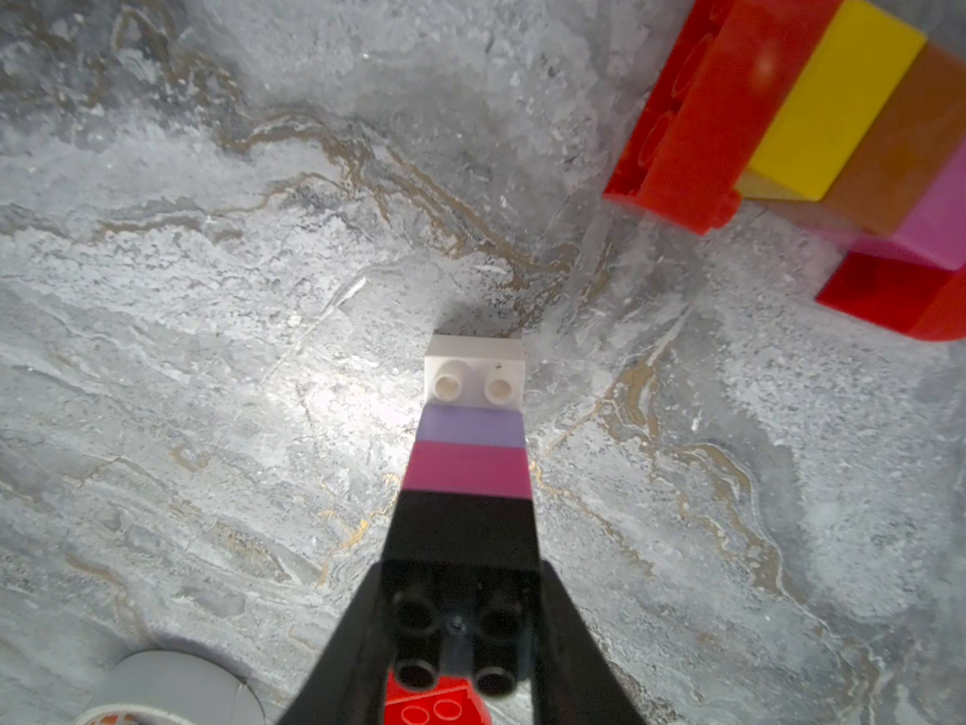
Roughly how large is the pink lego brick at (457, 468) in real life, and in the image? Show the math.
Real span ≈ 3.1 cm
Edges: (408, 465), (528, 473)
Span in pixels = √((528 - 408)² + (473 - 465)²) = 120 px
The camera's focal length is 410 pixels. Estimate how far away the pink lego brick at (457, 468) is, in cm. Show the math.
Distance from the camera = focal length × real span / span in pixels = 410 × 3.1 / 120 = 10.6 cm
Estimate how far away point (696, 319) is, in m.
0.124
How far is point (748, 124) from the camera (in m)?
0.078
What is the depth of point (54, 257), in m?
0.126
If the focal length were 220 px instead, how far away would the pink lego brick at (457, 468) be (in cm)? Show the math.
Distance from the camera = focal length × real span / span in pixels = 220 × 3.1 / 120 = 5.7 cm
